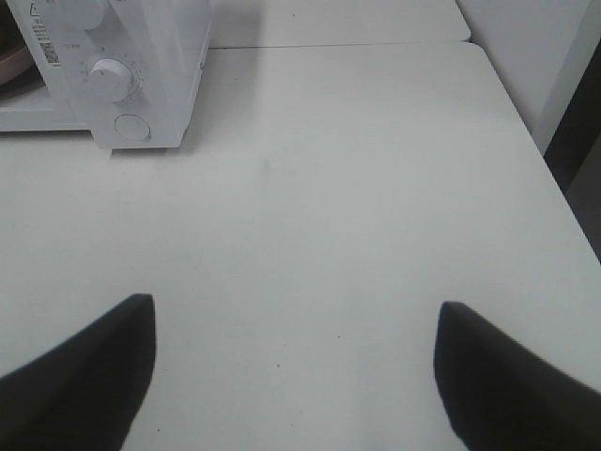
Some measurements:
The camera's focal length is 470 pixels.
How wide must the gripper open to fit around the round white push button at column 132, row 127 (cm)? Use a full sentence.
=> In reality, the round white push button at column 132, row 127 is 3.6cm wide.
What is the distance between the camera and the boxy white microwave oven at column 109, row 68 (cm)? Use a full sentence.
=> The boxy white microwave oven at column 109, row 68 sits 43.9cm from the camera.
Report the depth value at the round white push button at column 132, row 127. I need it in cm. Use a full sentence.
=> The round white push button at column 132, row 127 appears at a camera distance of 50.5cm.
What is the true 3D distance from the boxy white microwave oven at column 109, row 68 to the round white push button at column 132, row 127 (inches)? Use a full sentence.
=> As the crow flies, the boxy white microwave oven at column 109, row 68 to the round white push button at column 132, row 127 is 3.1in.
